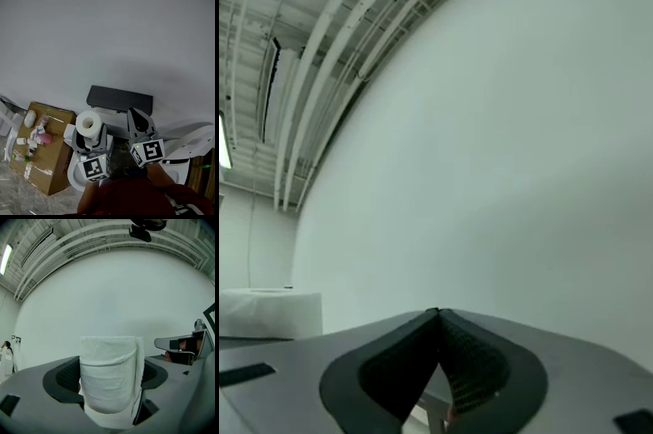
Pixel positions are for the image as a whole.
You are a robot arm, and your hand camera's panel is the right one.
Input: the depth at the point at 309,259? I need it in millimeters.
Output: Roughly 1275 mm.
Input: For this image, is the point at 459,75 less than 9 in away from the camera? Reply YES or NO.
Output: NO
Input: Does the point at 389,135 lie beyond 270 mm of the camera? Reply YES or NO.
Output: YES
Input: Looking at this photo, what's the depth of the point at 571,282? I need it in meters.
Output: Somewhere near 0.152 m.
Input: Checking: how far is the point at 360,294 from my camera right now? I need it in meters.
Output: Roughly 0.472 m.
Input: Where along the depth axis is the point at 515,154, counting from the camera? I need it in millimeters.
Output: About 225 mm.
